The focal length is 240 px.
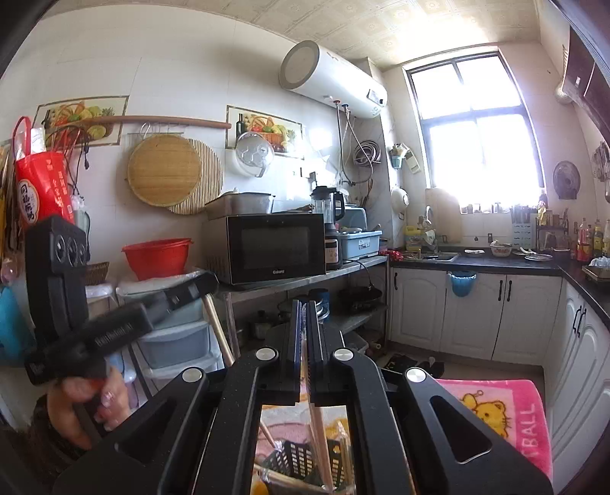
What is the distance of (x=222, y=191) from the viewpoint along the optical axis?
115.0 centimetres

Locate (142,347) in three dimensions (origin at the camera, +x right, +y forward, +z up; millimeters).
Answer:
(-577, 643, -349)

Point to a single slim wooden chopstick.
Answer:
[318, 438]

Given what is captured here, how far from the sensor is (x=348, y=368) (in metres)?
0.071

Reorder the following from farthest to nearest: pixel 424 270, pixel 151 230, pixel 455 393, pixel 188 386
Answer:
pixel 424 270 → pixel 151 230 → pixel 455 393 → pixel 188 386

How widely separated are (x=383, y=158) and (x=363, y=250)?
2.852 ft

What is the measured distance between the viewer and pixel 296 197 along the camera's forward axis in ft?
4.892

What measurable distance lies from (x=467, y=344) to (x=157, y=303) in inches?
65.37

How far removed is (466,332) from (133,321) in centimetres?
163.7

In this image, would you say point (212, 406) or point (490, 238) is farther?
point (490, 238)

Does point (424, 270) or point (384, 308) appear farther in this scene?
point (384, 308)

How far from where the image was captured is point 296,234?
91.9cm

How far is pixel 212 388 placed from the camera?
6.5cm

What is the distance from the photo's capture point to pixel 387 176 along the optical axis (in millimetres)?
1759

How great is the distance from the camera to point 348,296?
5.099ft

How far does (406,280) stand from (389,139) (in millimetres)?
1211

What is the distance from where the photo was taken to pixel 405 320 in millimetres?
1510

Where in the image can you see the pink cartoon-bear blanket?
(507,415)

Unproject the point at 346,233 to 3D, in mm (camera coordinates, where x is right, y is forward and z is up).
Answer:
(250, 1325, 95)
